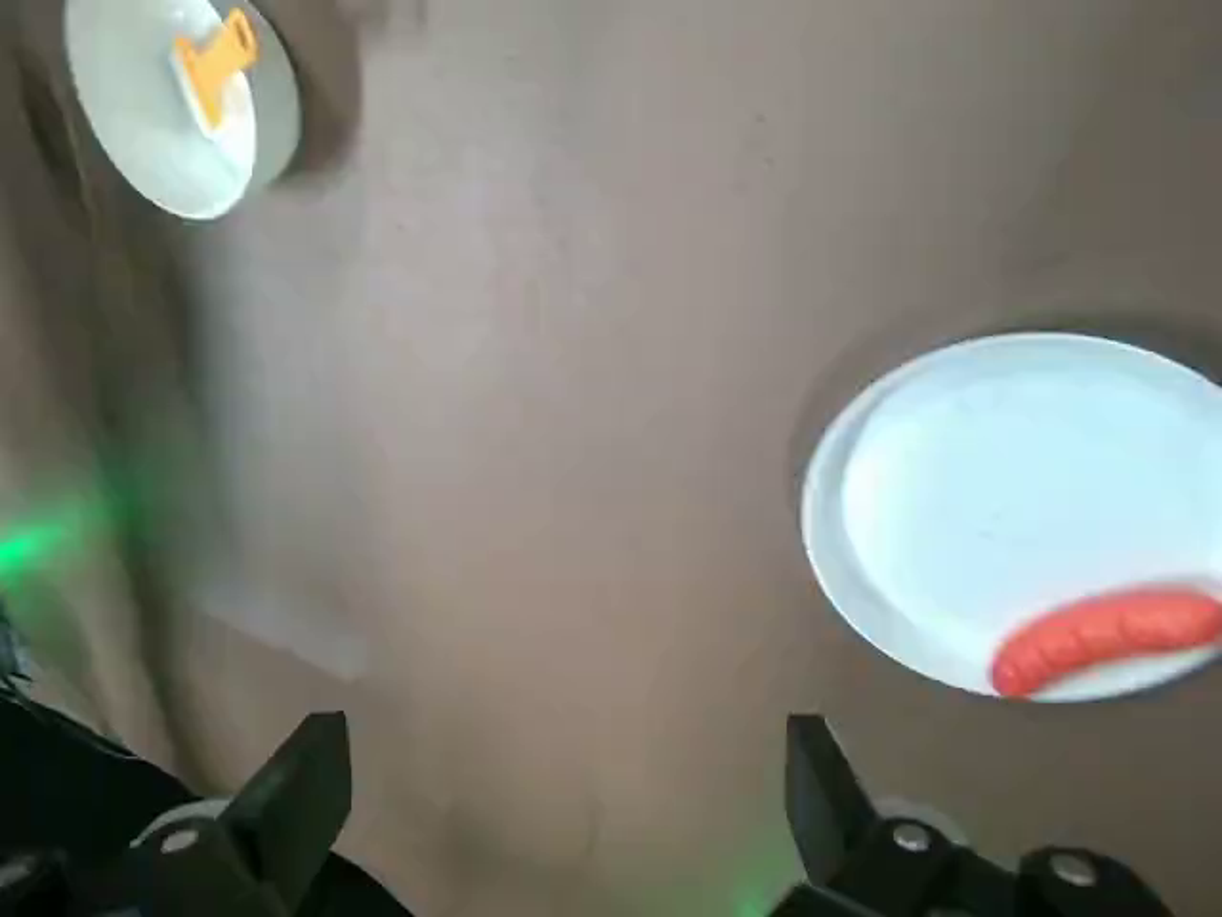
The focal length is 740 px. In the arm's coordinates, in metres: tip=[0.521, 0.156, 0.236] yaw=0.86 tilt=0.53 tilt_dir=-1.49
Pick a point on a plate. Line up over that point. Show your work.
Plate: at (1012, 499)
Where the gripper would land: (786, 364)
Offset right in the image ~ 0.106 m
Offset up in the image ~ -0.047 m
Image right, in the arm's axes = (cos(yaw), sin(yaw)) = (cos(0.86), sin(0.86)) = (0.652, 0.758)
Image up, in the arm's axes = (-sin(yaw), cos(yaw)) = (-0.758, 0.652)
Move = offset right * image right + offset up * image up = 0.106 * (0.652, 0.758) + (-0.047) * (-0.758, 0.652) = (0.105, 0.050) m
Target = tip + move = (0.521, 0.156) + (0.105, 0.050) = (0.626, 0.206) m
Distance to move = sqrt(0.105**2 + 0.050**2) = 0.116 m
Lined up to begin with (within 0.02 m)? 0.116 >= 0.02, so no
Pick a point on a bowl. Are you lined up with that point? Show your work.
Bowl: at (182, 115)
Where the gripper would land: (786, 364)
Offset right in the image ~ -0.343 m
Offset up in the image ~ 0.104 m
Image right, in the arm's axes = (cos(yaw), sin(yaw)) = (cos(0.86), sin(0.86)) = (0.652, 0.758)
Image up, in the arm's axes = (-sin(yaw), cos(yaw)) = (-0.758, 0.652)
Move = offset right * image right + offset up * image up = -0.343 * (0.652, 0.758) + 0.104 * (-0.758, 0.652) = (-0.302, -0.192) m
Target = tip + move = (0.521, 0.156) + (-0.302, -0.192) = (0.219, -0.036) m
Distance to move = sqrt((-0.302)**2 + (-0.192)**2) = 0.358 m
Lined up (within 0.02 m)? 0.358 >= 0.02, so no
